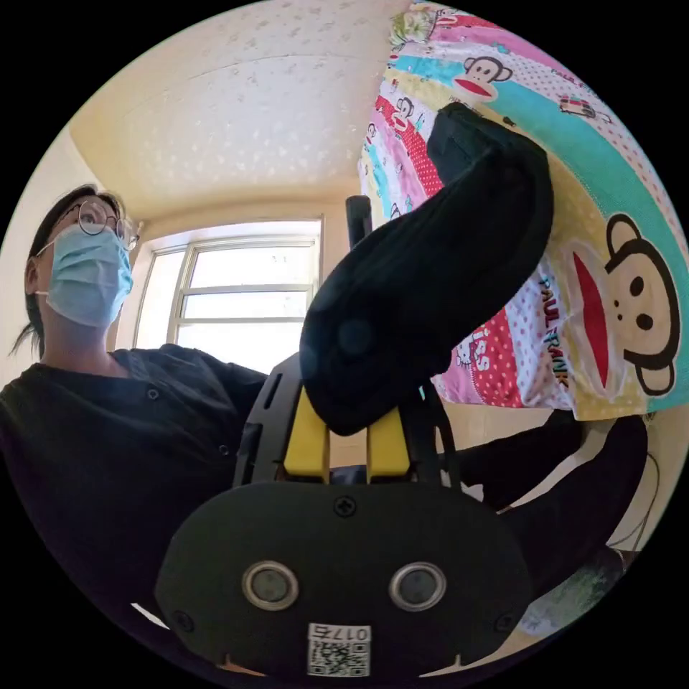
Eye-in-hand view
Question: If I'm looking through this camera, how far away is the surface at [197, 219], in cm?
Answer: 146.5 cm

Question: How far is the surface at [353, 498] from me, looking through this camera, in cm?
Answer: 4.6 cm

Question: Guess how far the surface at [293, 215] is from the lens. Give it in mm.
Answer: 1599 mm

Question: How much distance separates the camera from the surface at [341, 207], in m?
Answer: 1.653 m

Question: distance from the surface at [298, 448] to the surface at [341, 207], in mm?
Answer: 2129 mm

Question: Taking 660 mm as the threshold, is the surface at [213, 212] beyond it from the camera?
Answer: Yes

